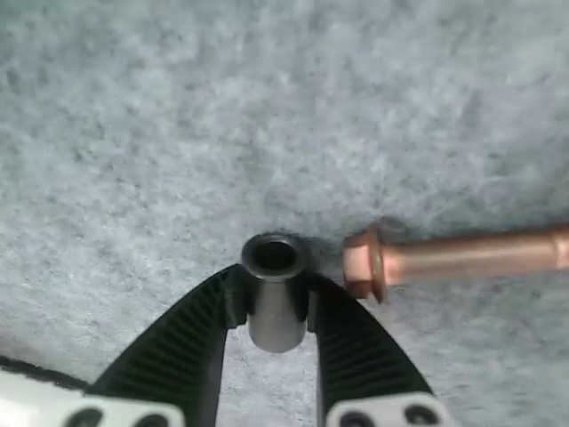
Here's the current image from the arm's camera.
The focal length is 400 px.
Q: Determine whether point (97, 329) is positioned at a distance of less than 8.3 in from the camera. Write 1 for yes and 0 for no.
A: 1
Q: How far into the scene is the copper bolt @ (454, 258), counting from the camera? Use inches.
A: 3.7 in
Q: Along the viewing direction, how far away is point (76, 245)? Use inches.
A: 5.2 in
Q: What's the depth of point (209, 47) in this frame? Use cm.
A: 8.0 cm
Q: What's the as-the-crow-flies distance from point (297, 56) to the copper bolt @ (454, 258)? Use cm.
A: 5.8 cm
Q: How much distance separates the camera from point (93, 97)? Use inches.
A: 3.7 in
